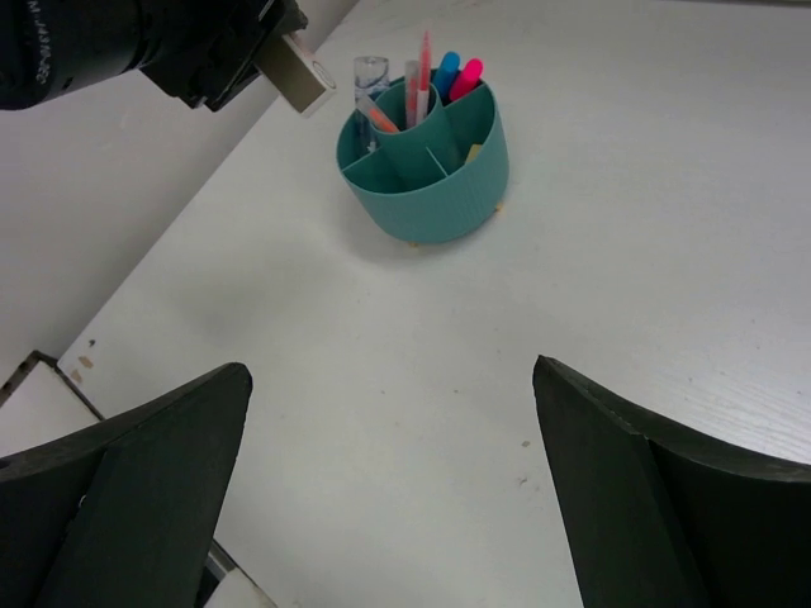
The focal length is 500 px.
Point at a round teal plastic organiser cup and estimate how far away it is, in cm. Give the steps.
Location: (409, 202)
Edge pixels: (337, 160), (507, 160)
Span in pixels = 507 - 337 = 170 px
Physical span ≈ 15.1 cm
Depth = focal length * physical span / span in pixels = 500 * 15.1 / 170 = 44.4 cm
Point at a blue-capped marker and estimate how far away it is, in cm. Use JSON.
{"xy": [446, 75], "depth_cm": 42.3}
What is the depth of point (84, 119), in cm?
56.9
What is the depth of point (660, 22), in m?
0.522
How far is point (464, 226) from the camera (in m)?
0.447
